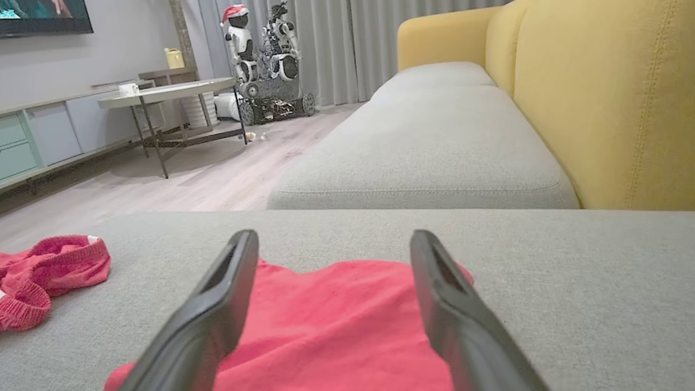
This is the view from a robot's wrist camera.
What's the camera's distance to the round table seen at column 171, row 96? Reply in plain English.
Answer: Close to 6.9 ft.
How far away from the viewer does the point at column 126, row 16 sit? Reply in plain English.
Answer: Looks like 9.8 ft.
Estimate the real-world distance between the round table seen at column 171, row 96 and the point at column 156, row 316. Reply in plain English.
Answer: Roughly 6.7 ft.
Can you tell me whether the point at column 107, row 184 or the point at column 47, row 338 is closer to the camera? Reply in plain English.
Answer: The point at column 47, row 338 is closer to the camera.
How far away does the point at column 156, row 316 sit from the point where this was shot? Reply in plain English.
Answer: Depth: 1.1 ft.
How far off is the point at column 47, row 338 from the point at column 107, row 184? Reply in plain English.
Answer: Close to 7.0 ft.
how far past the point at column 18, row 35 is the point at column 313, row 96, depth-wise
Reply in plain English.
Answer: Looks like 5.1 ft.
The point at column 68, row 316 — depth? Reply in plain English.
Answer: Around 1.1 ft.
